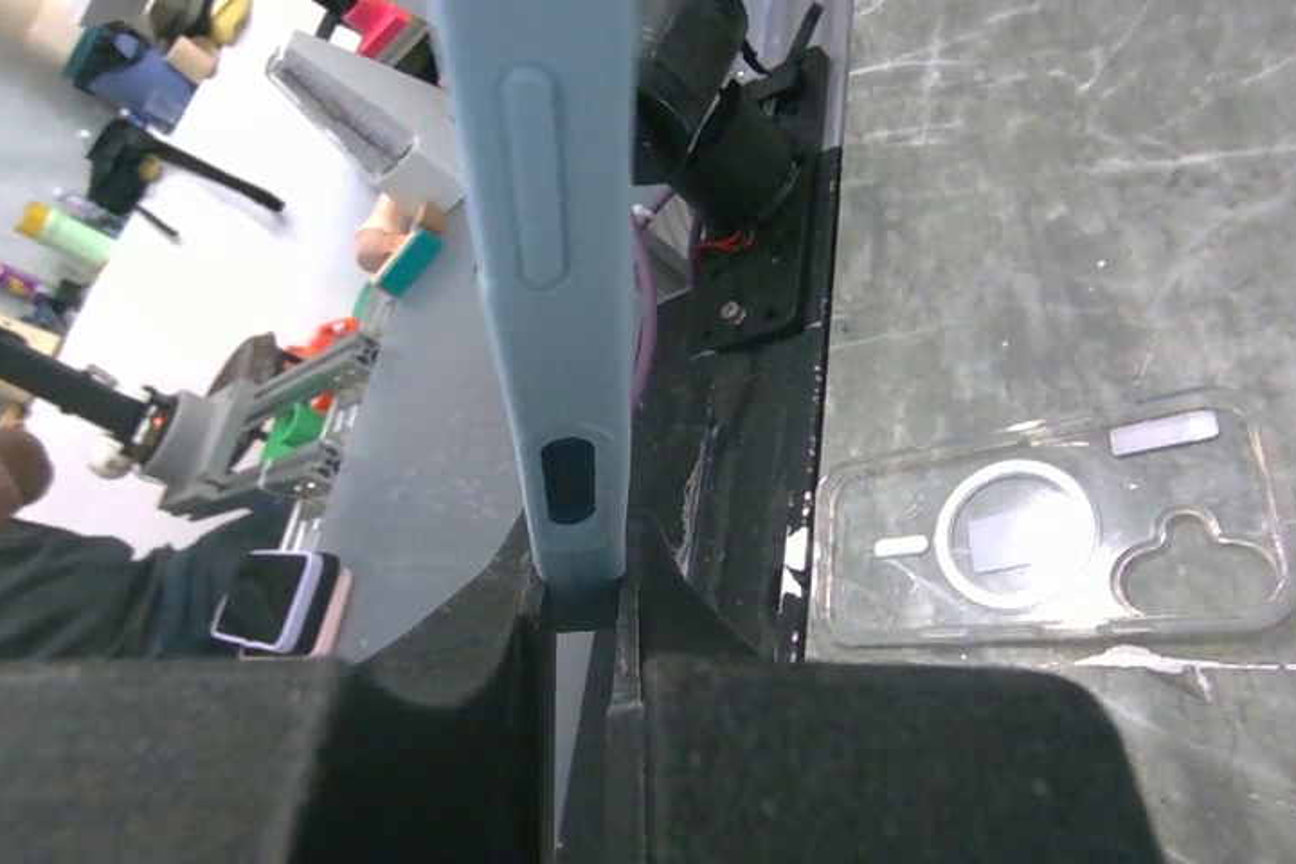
* **width of the case at (1088,526) in scene:** 78 mm
* **depth at the case at (1088,526):** 259 mm
* **depth reading for the phone at (281,593):** 605 mm
